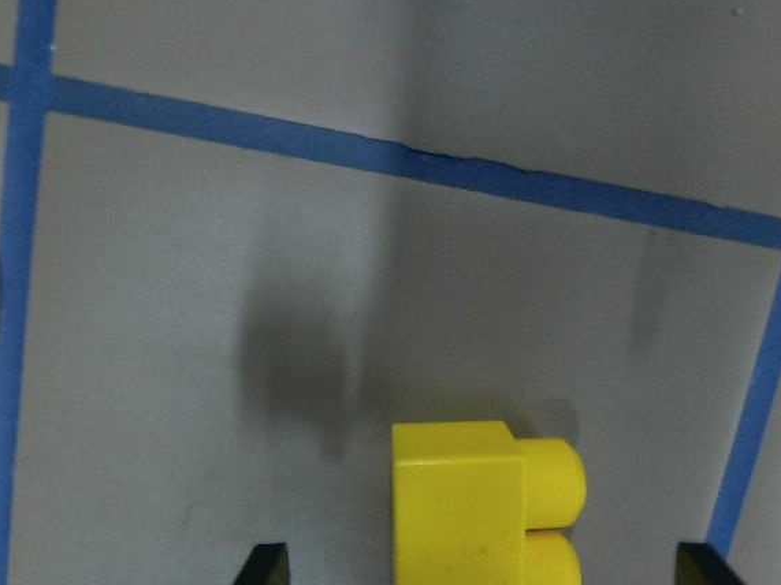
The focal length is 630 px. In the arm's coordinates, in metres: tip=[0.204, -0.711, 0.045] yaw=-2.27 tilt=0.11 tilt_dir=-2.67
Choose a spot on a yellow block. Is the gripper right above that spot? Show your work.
Yellow block: pixel (475, 576)
Going straight down, the gripper lands at: (473, 515)
Gap right in the image ≈ 0.000 m
Gap up in the image ≈ -0.019 m
Image right, in the arm's axes = (cos(yaw), sin(yaw)) = (cos(-2.27), sin(-2.27)) = (-0.644, -0.765)
Image up, in the arm's axes = (-sin(yaw), cos(yaw)) = (0.765, -0.644)
Move = gap right · image right + gap up · image up = 0.000 · (-0.644, -0.765) + (-0.019) · (0.765, -0.644) = (-0.015, 0.012) m
Target = tip + move = (0.204, -0.711) + (-0.015, 0.012) = (0.189, -0.699) m
Length of the move = √((-0.015)² + 0.012²) = 0.019 m
Lined up (within 0.02 m)? 0.019 < 0.02, so yes
